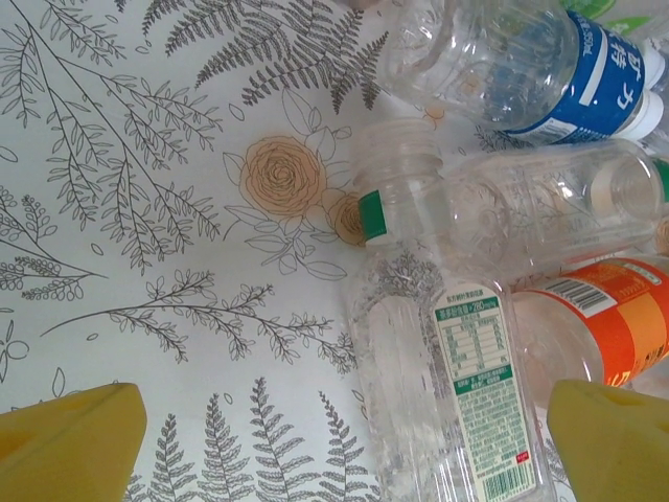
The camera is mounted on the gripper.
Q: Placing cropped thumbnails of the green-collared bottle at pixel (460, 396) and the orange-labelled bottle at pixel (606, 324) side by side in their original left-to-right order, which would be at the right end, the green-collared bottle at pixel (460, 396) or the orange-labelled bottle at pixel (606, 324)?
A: the orange-labelled bottle
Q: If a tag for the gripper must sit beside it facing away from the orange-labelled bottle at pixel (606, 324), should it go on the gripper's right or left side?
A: left
